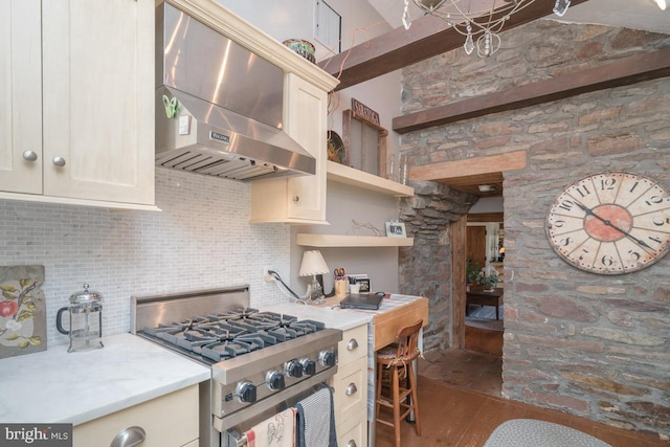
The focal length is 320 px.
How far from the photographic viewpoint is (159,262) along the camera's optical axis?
1558mm

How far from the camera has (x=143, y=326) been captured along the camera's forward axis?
1468mm

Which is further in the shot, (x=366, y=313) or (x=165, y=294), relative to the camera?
(x=366, y=313)

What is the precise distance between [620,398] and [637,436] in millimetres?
244

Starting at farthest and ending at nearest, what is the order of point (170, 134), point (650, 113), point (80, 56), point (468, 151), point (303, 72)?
point (468, 151)
point (650, 113)
point (303, 72)
point (170, 134)
point (80, 56)

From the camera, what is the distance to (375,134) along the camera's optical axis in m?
3.24

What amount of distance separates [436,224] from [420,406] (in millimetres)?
2118

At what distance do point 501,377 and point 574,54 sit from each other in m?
2.97

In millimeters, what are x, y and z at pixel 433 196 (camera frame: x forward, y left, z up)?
(3566, -1096, 302)

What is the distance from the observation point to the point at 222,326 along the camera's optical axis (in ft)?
4.98

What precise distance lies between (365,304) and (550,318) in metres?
1.71

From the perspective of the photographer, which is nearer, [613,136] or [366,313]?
[366,313]

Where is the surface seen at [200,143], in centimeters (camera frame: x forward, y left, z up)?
(113, 47, 28)

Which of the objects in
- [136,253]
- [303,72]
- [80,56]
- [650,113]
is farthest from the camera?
[650,113]

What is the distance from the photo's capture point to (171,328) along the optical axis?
57.5 inches

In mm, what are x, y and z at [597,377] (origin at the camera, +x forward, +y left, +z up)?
(2494, -2032, -1193)

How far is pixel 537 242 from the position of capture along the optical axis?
8.97ft

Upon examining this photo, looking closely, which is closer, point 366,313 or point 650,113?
point 366,313

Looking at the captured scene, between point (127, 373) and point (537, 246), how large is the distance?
295 cm

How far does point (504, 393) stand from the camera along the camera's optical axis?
2.84 m

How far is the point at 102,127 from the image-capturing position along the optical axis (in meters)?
1.08

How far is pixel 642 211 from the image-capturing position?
7.62ft

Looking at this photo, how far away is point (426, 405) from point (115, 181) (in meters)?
2.75
